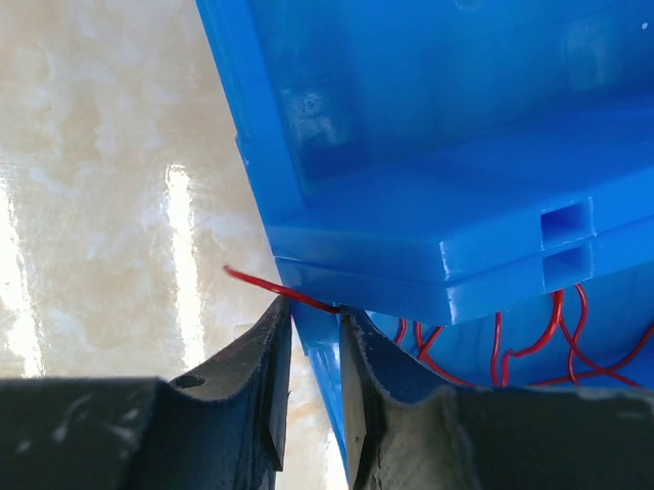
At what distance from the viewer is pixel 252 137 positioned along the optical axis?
0.417ft

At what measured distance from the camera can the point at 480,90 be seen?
18.9cm

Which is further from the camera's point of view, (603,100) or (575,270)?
(603,100)

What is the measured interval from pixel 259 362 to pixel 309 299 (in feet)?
0.174

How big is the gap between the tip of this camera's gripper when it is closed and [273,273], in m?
0.054

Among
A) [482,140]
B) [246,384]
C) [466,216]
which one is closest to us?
[246,384]

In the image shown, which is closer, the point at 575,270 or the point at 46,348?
the point at 575,270

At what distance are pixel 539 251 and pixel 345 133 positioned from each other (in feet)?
0.376

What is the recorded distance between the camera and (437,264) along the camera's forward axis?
8.8 centimetres

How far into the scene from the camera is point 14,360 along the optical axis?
0.189 meters

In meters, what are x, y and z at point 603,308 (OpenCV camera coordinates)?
(0.162, 0.035, 0.232)

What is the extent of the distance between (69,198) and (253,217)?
0.080 meters

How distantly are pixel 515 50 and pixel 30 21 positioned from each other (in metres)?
0.207

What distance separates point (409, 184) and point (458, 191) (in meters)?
0.027

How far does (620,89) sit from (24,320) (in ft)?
1.018

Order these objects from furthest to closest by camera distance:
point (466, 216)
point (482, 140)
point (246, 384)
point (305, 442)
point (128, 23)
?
point (305, 442) → point (482, 140) → point (128, 23) → point (466, 216) → point (246, 384)

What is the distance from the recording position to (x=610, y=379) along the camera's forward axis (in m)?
0.230

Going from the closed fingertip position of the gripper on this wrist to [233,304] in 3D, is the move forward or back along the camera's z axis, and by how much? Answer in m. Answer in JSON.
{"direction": "forward", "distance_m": 0.049}

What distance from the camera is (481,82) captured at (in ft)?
0.616

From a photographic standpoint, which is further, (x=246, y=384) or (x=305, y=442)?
(x=305, y=442)

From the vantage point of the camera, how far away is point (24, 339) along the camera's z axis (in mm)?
187

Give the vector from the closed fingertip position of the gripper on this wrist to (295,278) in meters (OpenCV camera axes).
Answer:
(-0.007, -0.010, -0.012)

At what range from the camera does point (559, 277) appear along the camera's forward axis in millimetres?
94

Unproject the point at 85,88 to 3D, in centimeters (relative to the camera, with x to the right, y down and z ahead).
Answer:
(-10.0, -6.6, 16.3)

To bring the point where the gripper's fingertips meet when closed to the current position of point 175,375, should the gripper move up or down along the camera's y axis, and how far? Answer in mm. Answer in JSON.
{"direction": "down", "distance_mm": 45}

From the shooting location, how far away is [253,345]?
95 millimetres

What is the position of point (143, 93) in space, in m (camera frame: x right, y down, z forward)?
(-0.077, -0.065, 0.167)
